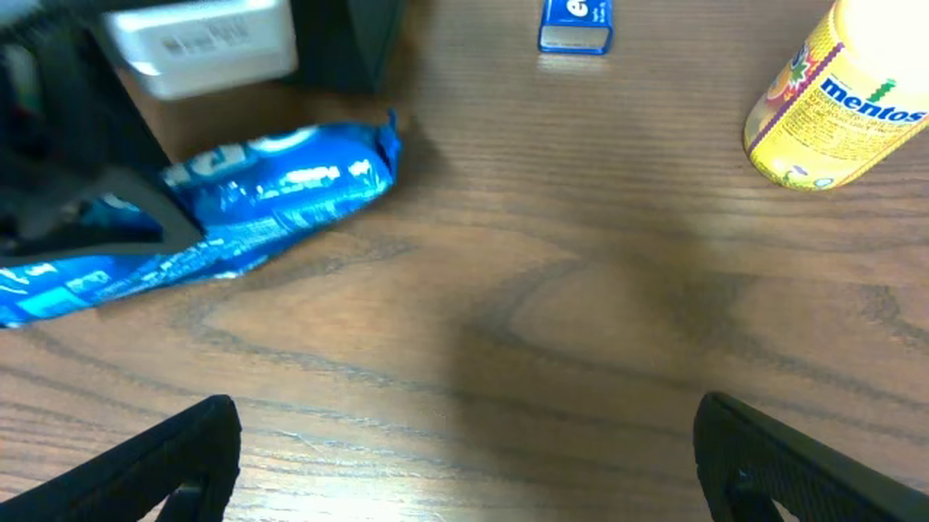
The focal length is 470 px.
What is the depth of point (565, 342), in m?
0.204
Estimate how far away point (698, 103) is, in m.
0.250
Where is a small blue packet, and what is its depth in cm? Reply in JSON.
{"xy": [575, 29], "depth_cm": 25.0}
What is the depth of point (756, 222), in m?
0.222
